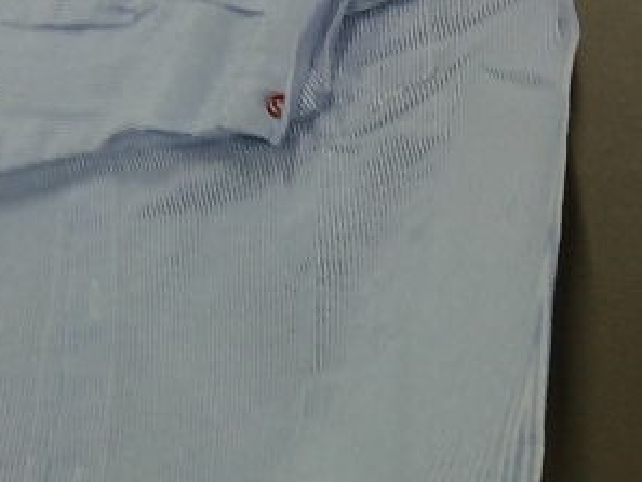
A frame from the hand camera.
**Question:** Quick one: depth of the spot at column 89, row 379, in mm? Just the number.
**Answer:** 427

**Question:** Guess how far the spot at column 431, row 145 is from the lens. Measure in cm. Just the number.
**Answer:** 44.3

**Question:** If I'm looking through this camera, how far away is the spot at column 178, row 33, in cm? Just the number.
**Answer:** 50.0

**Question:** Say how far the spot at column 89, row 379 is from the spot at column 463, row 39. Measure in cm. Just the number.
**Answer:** 22.6

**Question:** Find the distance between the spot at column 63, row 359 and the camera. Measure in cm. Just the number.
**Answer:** 43.7

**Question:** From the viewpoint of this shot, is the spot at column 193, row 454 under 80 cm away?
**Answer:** yes

